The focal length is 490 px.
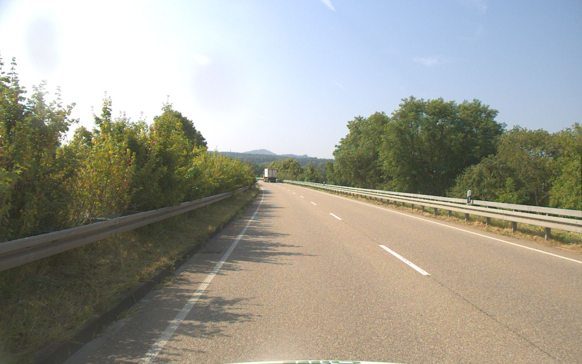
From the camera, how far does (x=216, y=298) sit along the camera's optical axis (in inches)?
258

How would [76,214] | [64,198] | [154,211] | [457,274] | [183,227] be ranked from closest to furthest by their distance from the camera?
[64,198], [76,214], [457,274], [154,211], [183,227]

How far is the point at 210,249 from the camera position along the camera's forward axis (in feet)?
36.5

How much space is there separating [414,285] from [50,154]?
213 inches

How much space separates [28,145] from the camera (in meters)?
5.72

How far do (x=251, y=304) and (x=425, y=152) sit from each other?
7671 cm

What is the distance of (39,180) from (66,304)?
163cm

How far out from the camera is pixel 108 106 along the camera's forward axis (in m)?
10.4

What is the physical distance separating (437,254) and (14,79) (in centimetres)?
851

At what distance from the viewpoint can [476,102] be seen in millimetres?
75163

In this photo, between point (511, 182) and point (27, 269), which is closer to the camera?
point (27, 269)

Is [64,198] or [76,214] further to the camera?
[76,214]

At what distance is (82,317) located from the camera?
4810 mm

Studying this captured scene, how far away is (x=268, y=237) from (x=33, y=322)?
9.11 m

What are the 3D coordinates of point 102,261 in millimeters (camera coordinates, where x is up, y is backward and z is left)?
(-1171, -7257, 2862)

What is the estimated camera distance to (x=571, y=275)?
8431 mm

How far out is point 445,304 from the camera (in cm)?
631

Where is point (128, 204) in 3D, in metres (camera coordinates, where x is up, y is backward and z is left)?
(-0.48, -9.75, 3.33)

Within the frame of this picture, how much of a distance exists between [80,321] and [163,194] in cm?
645

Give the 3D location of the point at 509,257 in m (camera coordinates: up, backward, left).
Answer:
(-1.59, -10.49, -4.57)

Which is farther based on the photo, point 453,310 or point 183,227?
point 183,227

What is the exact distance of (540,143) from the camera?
63.1 metres

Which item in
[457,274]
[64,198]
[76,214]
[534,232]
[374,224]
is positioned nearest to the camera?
[64,198]
